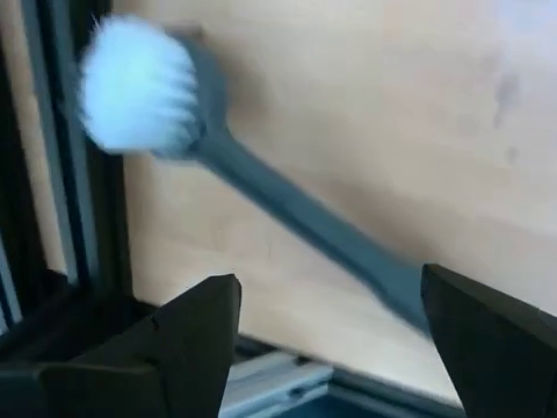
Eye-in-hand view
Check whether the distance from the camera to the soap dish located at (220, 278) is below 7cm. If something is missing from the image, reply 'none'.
none
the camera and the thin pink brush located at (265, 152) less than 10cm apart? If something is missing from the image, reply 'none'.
none
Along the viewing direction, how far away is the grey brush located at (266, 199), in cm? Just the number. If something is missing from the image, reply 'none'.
12.7
